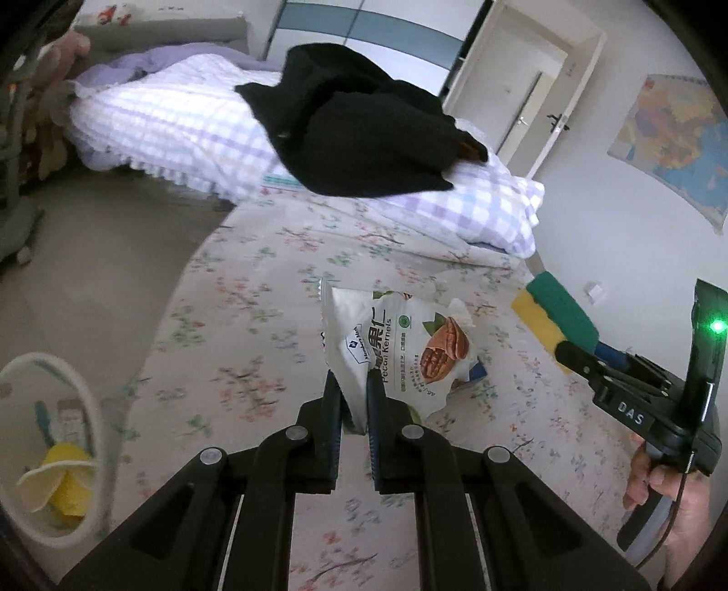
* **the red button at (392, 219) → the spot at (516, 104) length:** Red button not found
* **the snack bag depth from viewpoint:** 14 centimetres
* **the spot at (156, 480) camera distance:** 12 centimetres
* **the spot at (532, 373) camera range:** 31 centimetres
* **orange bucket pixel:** Not in frame
